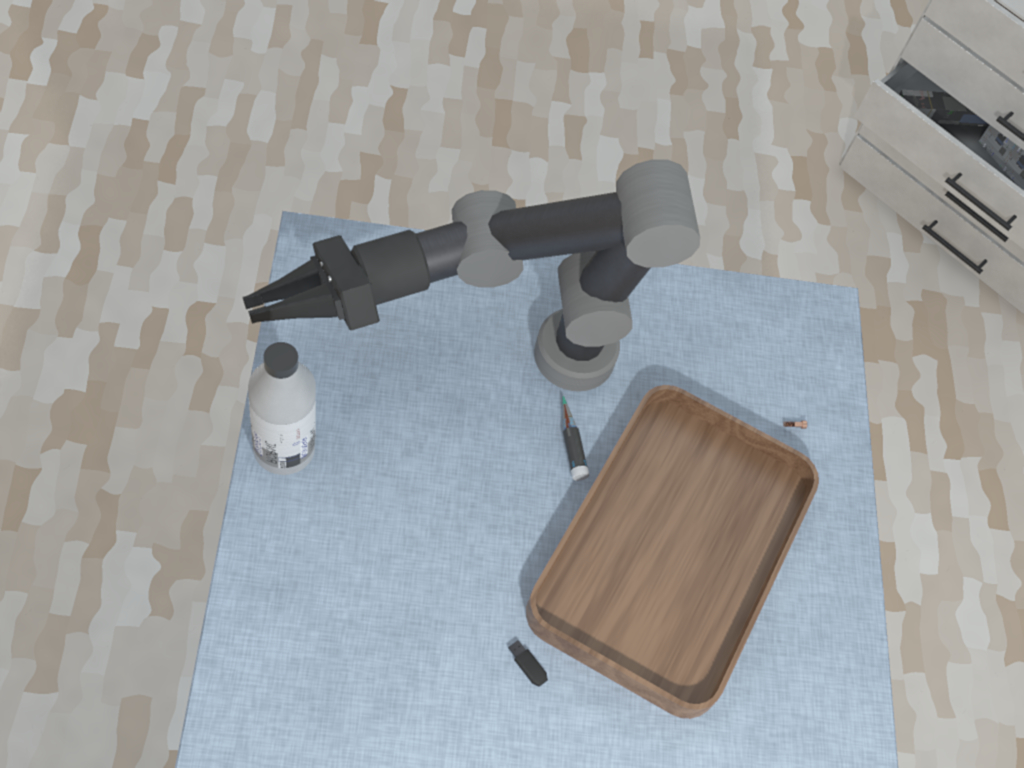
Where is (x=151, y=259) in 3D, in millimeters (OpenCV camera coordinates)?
(-641, -221, 2302)

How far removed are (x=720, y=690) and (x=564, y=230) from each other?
445 mm

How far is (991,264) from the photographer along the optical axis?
2487mm

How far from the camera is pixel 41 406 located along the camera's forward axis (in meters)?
2.13

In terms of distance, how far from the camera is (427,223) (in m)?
2.42

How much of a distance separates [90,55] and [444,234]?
5.057 ft

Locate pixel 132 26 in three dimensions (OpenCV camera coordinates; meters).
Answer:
(-0.750, -0.707, 2.562)

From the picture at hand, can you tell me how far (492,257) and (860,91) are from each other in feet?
5.73

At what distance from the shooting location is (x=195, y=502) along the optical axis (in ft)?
6.85

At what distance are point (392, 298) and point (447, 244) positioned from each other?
75 millimetres

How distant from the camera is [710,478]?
1322 mm

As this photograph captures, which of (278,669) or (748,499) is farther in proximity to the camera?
(748,499)

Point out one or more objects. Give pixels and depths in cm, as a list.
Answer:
- plug (528, 664): 119.4 cm
- marker (574, 445): 130.4 cm

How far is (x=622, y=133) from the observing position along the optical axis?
2.60 meters

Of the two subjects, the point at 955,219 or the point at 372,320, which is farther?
the point at 955,219

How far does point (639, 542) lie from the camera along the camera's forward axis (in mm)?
1276

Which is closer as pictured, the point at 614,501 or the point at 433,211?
the point at 614,501

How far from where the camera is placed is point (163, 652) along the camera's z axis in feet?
6.43
